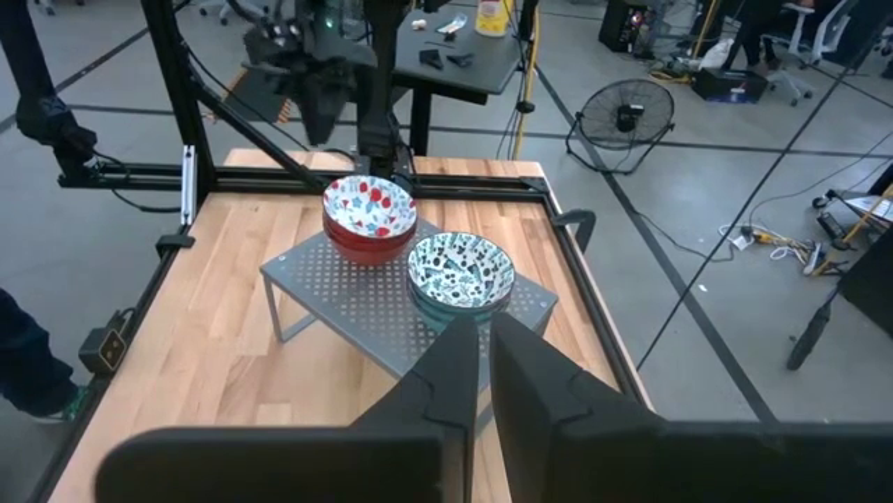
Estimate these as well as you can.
Input: how much further does the gripper need to advance to be level with the teal-patterned bowls at <461, 273>
Answer in millimetres. Roughly is fine. Return JSON.
Output: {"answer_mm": 361}
